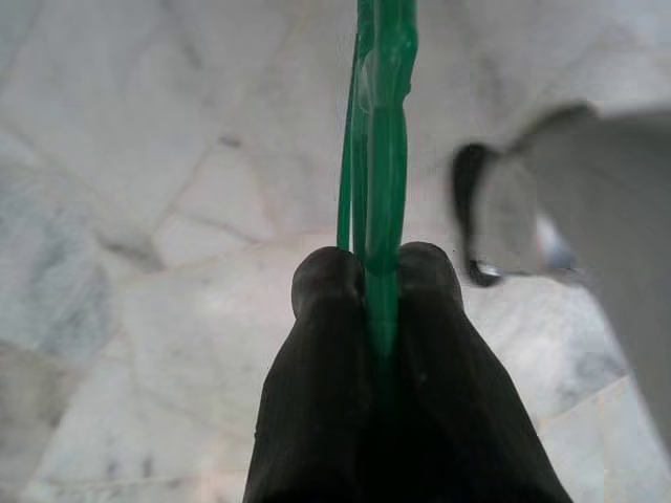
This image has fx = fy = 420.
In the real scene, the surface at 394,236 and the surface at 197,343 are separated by sixty-eight centimetres, point to point.
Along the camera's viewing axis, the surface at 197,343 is seventy centimetres out.
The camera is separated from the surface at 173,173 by sixty-three centimetres.
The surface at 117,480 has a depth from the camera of eighty centimetres.
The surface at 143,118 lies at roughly sixty-two centimetres from the camera.
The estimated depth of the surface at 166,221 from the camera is sixty-six centimetres.
